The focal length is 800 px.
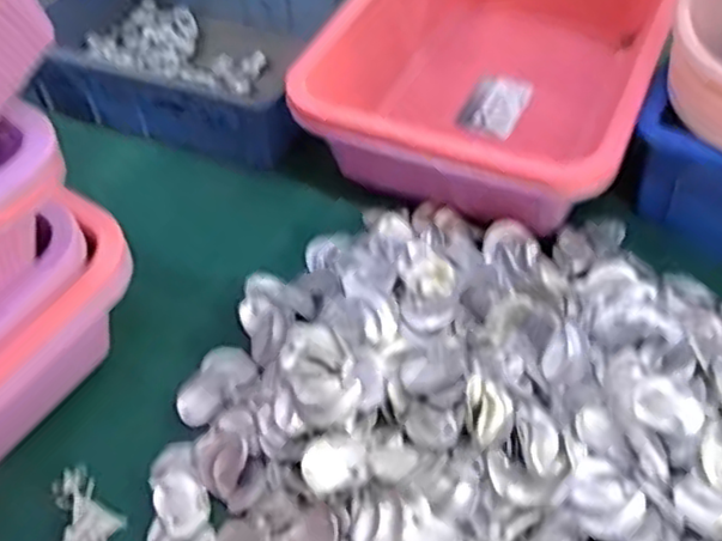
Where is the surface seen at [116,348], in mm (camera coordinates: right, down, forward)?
(-149, 47, 499)

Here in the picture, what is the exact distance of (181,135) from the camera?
2.007 feet

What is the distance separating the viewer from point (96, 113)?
2.105 feet

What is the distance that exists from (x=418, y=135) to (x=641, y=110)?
145 mm

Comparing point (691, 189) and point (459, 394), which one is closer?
point (459, 394)

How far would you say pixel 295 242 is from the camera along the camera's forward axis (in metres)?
0.553

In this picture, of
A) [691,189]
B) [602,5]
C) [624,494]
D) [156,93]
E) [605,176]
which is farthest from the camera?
[602,5]

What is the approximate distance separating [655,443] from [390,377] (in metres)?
0.139

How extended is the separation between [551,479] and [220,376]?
0.653 feet

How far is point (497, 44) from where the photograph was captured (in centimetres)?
68.2

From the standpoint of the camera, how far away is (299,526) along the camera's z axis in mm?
409

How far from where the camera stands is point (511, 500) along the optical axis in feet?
1.269

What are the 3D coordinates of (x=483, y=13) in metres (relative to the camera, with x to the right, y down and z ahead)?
(0.107, -0.224, 0.684)

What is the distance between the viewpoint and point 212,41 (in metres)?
0.720

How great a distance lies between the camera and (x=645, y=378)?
0.407 metres

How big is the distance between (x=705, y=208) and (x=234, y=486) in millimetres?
343

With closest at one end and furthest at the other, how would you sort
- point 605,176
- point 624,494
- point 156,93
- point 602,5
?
point 624,494, point 605,176, point 156,93, point 602,5

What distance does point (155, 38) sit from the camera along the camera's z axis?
70.3cm

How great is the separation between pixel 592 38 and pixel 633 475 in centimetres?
40.2

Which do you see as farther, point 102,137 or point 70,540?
point 102,137

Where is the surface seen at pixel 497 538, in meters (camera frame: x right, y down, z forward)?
(0.065, 0.126, 0.383)

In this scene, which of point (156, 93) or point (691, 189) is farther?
point (156, 93)

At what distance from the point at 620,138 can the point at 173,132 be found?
332 mm
